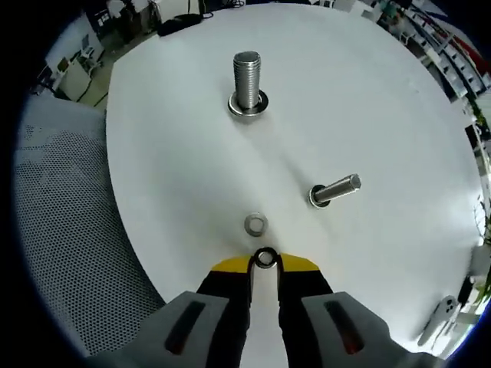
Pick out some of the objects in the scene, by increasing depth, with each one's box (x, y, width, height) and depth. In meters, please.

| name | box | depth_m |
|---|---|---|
| silver metal bolt | [308, 174, 53, 35] | 0.116 |
| metal washer | [253, 247, 26, 22] | 0.121 |
| silver metal bolt | [229, 51, 40, 66] | 0.122 |
| metal washer | [308, 185, 23, 24] | 0.126 |
| metal washer | [244, 212, 25, 25] | 0.128 |
| metal washer | [228, 90, 41, 27] | 0.133 |

